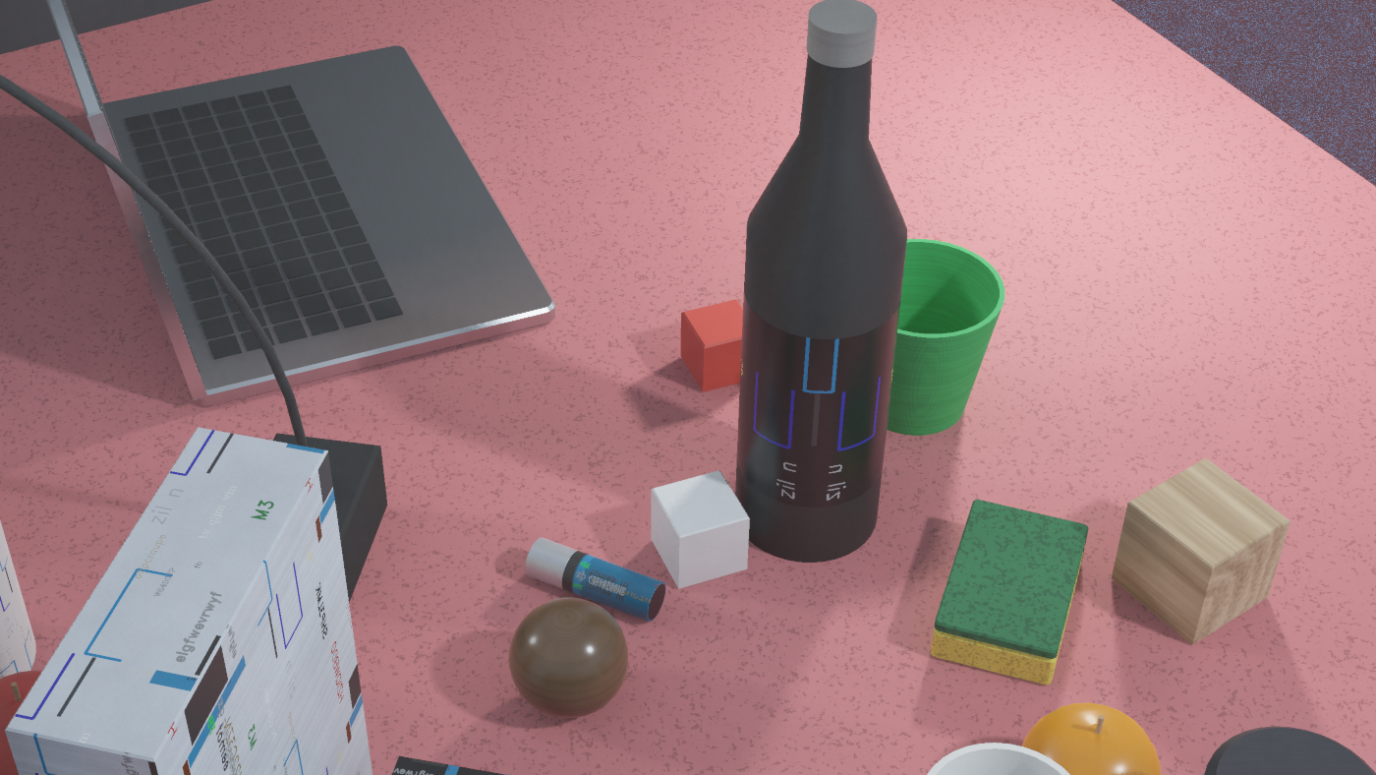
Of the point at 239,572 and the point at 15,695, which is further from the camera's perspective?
the point at 15,695

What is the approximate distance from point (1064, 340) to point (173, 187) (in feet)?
1.835

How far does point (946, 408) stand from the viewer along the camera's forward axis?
1.109 metres

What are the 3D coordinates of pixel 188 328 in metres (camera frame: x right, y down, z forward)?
(-0.288, -0.034, 1.163)

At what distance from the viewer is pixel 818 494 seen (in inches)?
39.91

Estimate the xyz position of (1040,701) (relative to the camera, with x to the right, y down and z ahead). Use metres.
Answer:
(0.171, 0.152, 0.978)

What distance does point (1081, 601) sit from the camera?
3.374 feet

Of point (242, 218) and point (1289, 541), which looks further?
point (242, 218)

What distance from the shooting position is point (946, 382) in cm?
108.9

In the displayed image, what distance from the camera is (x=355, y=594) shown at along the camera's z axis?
3.360 ft

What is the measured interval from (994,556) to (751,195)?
364mm

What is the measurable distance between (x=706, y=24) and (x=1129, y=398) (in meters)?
0.469

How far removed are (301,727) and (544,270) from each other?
48.0 cm

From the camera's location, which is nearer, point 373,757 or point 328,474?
point 328,474

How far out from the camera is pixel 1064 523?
103.4cm

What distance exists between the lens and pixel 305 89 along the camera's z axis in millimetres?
1355

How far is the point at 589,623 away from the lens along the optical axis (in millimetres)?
938
